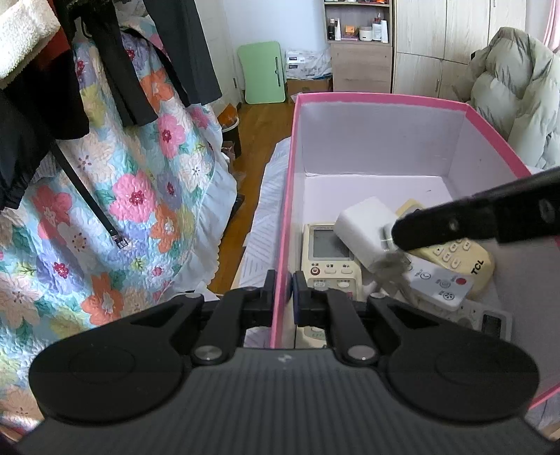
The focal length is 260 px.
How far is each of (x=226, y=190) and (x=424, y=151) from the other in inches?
38.35

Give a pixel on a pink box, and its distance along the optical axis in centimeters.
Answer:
(382, 96), 24.7 centimeters

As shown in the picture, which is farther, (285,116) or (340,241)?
(285,116)

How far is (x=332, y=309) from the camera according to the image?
0.268ft

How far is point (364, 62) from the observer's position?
1.626 metres

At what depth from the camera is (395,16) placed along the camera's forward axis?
1.279 meters

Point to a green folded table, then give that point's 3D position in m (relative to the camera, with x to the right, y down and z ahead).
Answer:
(263, 72), at (-0.175, -1.309, 2.120)

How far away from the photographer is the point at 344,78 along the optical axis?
1771 millimetres

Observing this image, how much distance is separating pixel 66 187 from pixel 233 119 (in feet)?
3.890

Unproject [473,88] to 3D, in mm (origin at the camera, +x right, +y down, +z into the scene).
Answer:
(840, -562, 814)

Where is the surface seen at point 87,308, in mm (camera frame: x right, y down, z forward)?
(-525, 248, 528)

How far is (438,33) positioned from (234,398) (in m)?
2.115

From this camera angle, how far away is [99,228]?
596 millimetres

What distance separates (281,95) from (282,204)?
224.2cm

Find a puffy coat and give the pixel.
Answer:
[508, 98]

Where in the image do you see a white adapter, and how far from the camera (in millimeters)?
[364, 228], 208 millimeters

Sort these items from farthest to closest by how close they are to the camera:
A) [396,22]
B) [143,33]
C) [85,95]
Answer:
[396,22], [143,33], [85,95]

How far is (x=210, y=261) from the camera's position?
3.570 feet

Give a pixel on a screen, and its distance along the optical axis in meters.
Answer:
(327, 252), 0.232 meters

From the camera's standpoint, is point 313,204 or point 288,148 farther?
point 288,148

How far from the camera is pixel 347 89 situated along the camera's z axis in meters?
1.832

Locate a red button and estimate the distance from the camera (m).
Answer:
(461, 281), 0.165 m

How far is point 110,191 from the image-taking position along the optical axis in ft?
1.962
